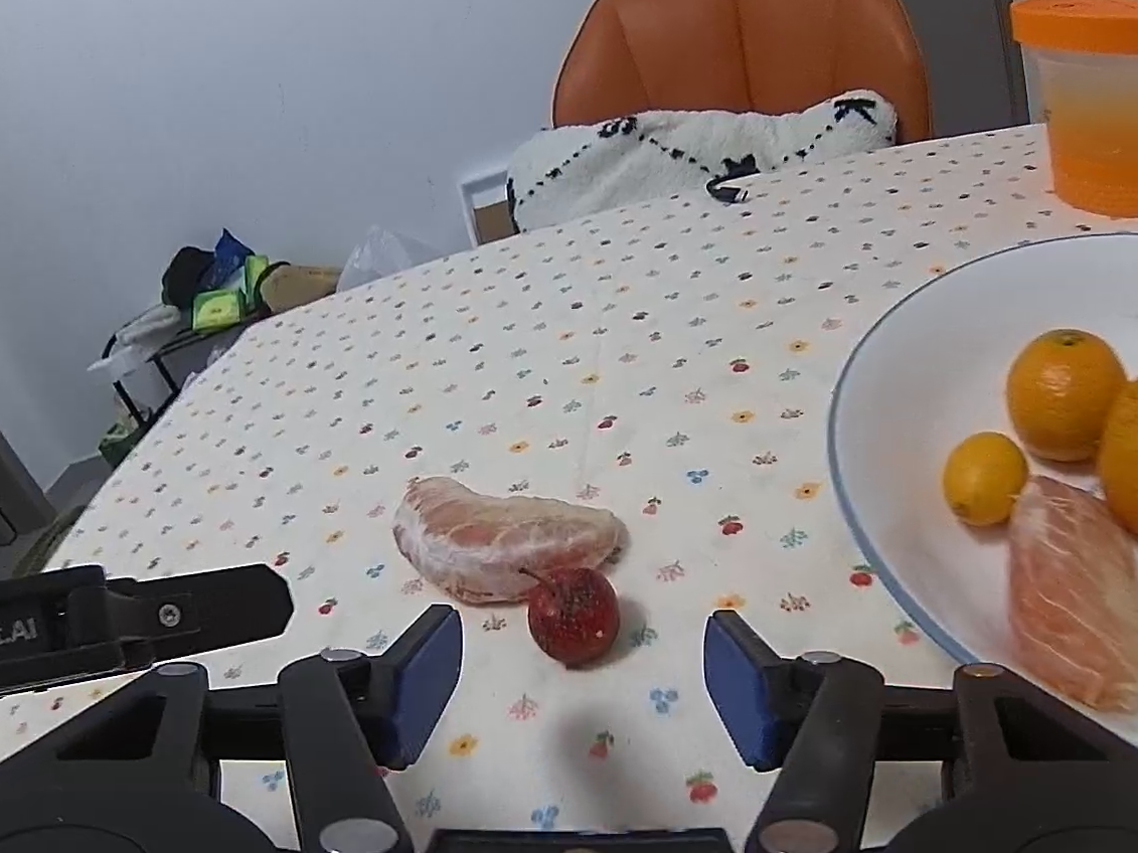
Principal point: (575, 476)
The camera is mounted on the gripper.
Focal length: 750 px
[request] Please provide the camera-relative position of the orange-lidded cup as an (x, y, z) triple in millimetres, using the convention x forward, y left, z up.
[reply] (250, -245, 179)
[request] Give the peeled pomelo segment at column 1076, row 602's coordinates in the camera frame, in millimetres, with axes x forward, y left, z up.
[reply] (124, -99, -32)
